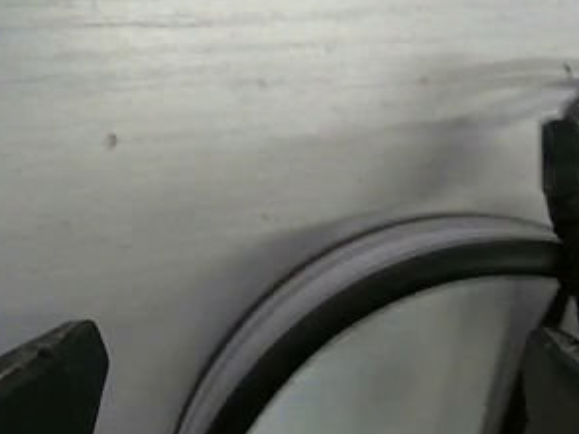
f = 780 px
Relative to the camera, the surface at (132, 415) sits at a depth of 16 cm.
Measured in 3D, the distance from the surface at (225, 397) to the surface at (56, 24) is 8 cm.
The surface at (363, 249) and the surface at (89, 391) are 7 cm apart.
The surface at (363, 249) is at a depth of 17 cm.
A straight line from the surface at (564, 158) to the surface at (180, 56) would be 8 cm long.
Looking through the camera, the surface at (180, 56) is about 16 cm away.
